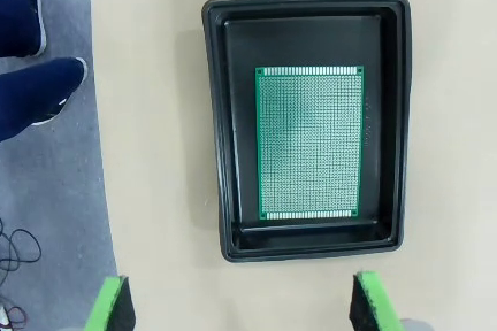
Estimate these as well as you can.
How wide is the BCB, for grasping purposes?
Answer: About 8.1 centimeters.
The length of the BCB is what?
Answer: About 11.8 centimeters.
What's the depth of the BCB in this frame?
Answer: About 30.9 centimeters.
